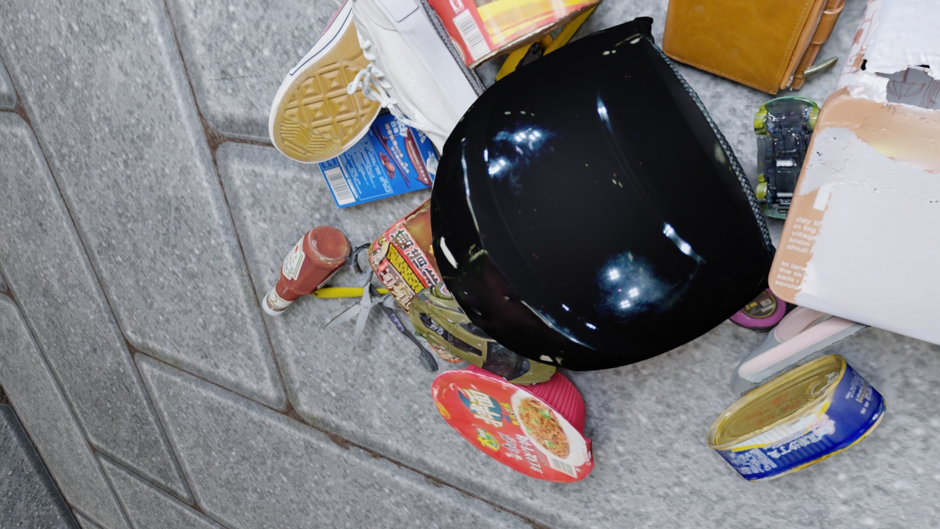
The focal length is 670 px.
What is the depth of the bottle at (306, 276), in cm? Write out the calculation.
Edge pixels: (263, 309), (342, 232)
Actual span parallel to the image plane: about 14.7 cm
Span in the image = sqrt((342 - 263)^2 + (309 - 232)^2) = 110 px
Depth = focal length * actual span / span in the image = 670 * 14.7 / 110 = 89.5 cm
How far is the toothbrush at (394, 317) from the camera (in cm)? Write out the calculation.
Edge pixels: (357, 246), (432, 372)
Actual span parallel to the image plane: about 18.2 cm
Span in the image = sqrt((432 - 357)^2 + (372 - 246)^2) = 147 px
Depth = focal length * actual span / span in the image = 670 * 18.2 / 147 = 83.0 cm
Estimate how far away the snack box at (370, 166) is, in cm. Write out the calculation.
Edge pixels: (320, 172), (432, 144)
Actual span parallel to the image plane: about 12.6 cm
Span in the image = sqrt((432 - 320)^2 + (172 - 144)^2) = 115 px
Depth = focal length * actual span / span in the image = 670 * 12.6 / 115 = 73.4 cm
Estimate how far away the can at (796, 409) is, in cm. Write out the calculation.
Edge pixels: (724, 459), (868, 382)
Actual span parallel to the image plane: about 13.9 cm
Span in the image = sqrt((868 - 724)^2 + (459 - 382)^2) = 163 px
Depth = focal length * actual span / span in the image = 670 * 13.9 / 163 = 57.1 cm
